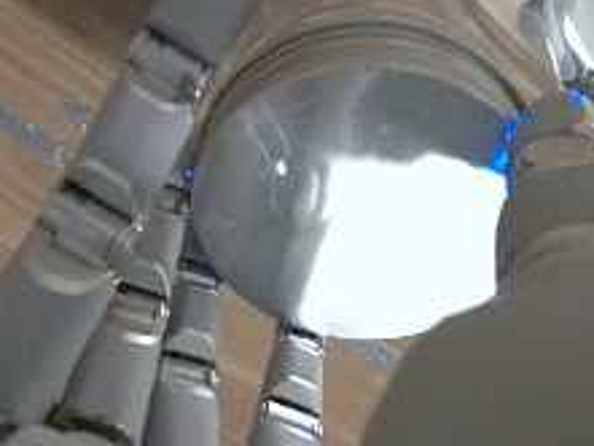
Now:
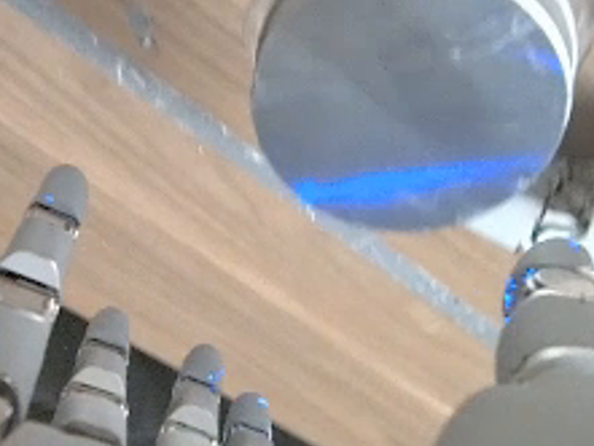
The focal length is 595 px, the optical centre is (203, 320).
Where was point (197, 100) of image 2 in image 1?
hidden
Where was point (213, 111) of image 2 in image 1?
hidden
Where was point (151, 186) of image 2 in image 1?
hidden
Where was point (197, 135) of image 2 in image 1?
hidden
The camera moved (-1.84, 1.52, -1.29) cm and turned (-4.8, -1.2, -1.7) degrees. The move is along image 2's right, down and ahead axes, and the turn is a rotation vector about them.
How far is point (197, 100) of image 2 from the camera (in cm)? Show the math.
In image 1: hidden, so can't triangulate
Depth ≈ 28.4 cm
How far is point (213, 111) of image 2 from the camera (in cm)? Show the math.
In image 1: hidden, so can't triangulate
Depth ≈ 28.7 cm
